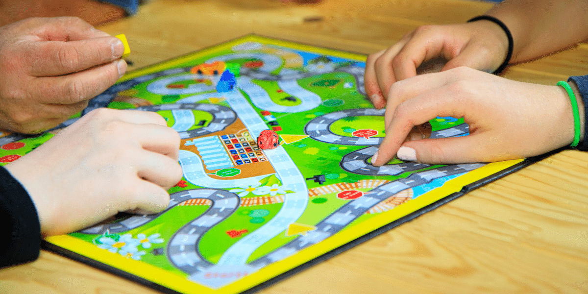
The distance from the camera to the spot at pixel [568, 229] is 44.0 cm.
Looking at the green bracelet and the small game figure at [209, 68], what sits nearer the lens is the green bracelet.
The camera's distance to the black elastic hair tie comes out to 65.4 cm.
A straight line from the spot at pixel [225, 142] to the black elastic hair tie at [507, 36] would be 29.2 cm long.
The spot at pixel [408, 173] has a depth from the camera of 49.2 cm.
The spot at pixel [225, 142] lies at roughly 55.3 cm from the camera.
